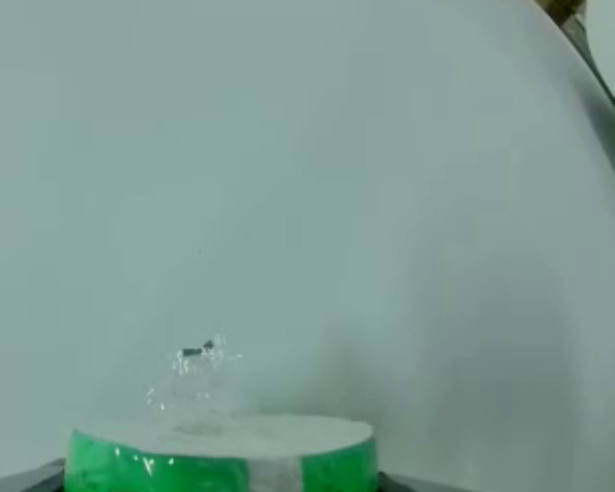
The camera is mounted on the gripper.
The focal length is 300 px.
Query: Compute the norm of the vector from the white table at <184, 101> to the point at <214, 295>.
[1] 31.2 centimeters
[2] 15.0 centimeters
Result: [2]
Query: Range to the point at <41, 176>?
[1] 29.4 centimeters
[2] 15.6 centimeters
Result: [2]
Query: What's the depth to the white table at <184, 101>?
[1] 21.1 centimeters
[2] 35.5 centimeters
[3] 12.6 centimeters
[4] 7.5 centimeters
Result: [1]
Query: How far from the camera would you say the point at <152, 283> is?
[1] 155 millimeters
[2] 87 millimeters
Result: [1]
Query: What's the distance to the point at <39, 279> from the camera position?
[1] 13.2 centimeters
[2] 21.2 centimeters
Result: [1]
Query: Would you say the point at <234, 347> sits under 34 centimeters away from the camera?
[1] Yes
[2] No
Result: [1]
